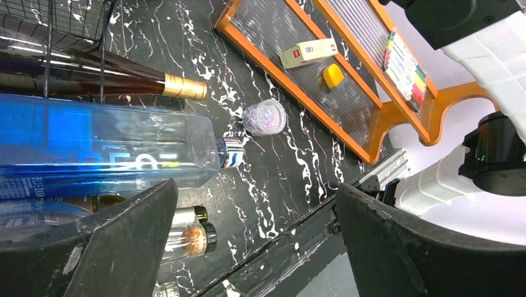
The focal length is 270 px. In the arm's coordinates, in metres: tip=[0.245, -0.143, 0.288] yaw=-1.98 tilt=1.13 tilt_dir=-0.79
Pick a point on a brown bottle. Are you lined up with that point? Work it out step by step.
Brown bottle: at (130, 78)
Where the gripper would land if lowered straight down: (131, 183)
Gap right in the picture ~ -0.022 m
Gap up in the picture ~ 0.124 m
Picture right, in the arm's axes = (cos(yaw), sin(yaw)) = (cos(-1.98), sin(-1.98)) = (-0.398, -0.917)
Picture up, in the arm's axes = (-sin(yaw), cos(yaw)) = (0.917, -0.398)
Move = gap right * picture right + gap up * picture up = -0.022 * (-0.398, -0.917) + 0.124 * (0.917, -0.398) = (0.122, -0.029) m
Goal = tip + move = (0.245, -0.143) + (0.122, -0.029) = (0.367, -0.172) m
Distance to move = sqrt(0.122**2 + (-0.029)**2) = 0.125 m
Lined up (within 0.02 m)? 0.125 >= 0.02, so no
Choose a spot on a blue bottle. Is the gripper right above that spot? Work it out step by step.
Blue bottle: at (82, 148)
Where the gripper would land if lowered straight down: (131, 183)
Gap right in the picture ~ -0.074 m
Gap up in the picture ~ 0.024 m
Picture right, in the arm's axes = (cos(yaw), sin(yaw)) = (cos(-1.98), sin(-1.98)) = (-0.398, -0.917)
Picture up, in the arm's axes = (-sin(yaw), cos(yaw)) = (0.917, -0.398)
Move = gap right * picture right + gap up * picture up = -0.074 * (-0.398, -0.917) + 0.024 * (0.917, -0.398) = (0.051, 0.058) m
Goal = tip + move = (0.245, -0.143) + (0.051, 0.058) = (0.296, -0.085) m
Distance to move = sqrt(0.051**2 + 0.058**2) = 0.077 m
Lined up (within 0.02 m)? 0.077 >= 0.02, so no
